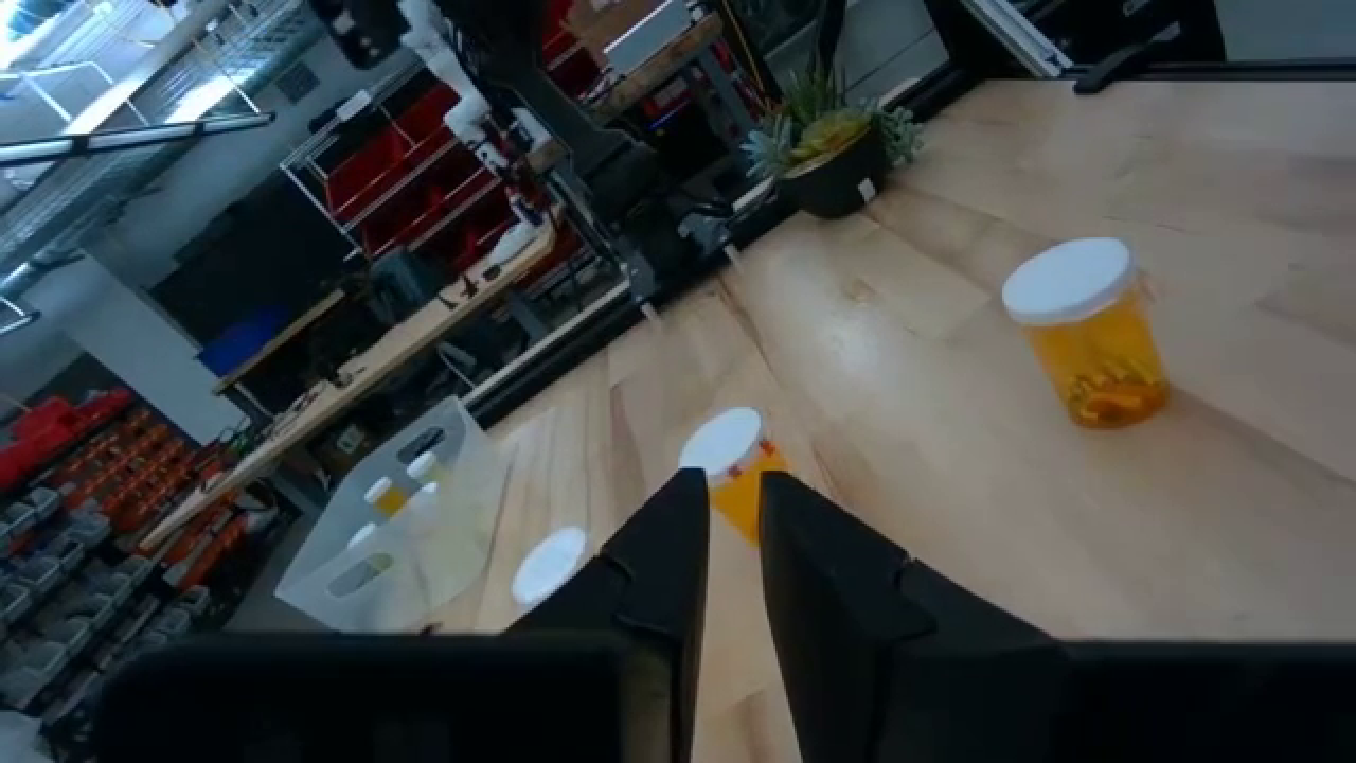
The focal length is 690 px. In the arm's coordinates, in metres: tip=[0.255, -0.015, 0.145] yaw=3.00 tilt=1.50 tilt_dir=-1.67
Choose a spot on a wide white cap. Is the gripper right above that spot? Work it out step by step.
Wide white cap: pixel (547, 564)
Where the gripper would land: below the picture
Error right in the picture: about -0.145 m
Error up in the picture: about 0.169 m
Picture right, in the arm's axes = (cos(yaw), sin(yaw)) = (cos(3.00), sin(3.00)) = (-0.990, 0.141)
Picture up, in the arm's axes = (-sin(yaw), cos(yaw)) = (-0.141, -0.990)
Move = error right * picture right + error up * picture up = -0.145 * (-0.990, 0.141) + 0.169 * (-0.141, -0.990) = (0.120, -0.188) m
Goal = tip + move = (0.255, -0.015) + (0.120, -0.188) = (0.375, -0.203) m
Distance to move = sqrt(0.120^2 + (-0.188)^2) = 0.223 m
Lined up (within 0.02 m)? 0.223 >= 0.02, so no
